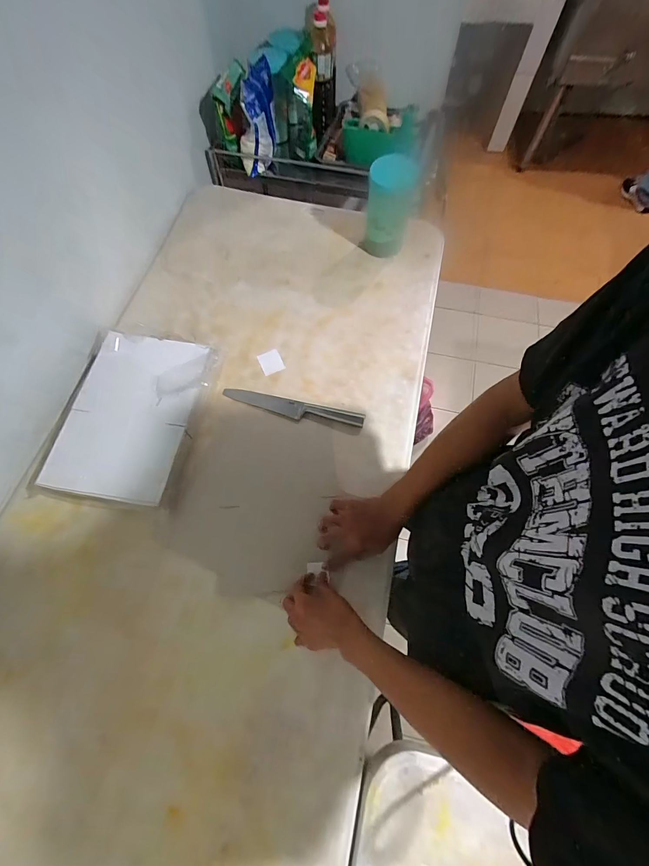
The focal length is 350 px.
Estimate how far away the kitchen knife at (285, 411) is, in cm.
75.2
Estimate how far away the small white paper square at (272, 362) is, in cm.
81.6
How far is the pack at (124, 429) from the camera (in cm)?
70.9
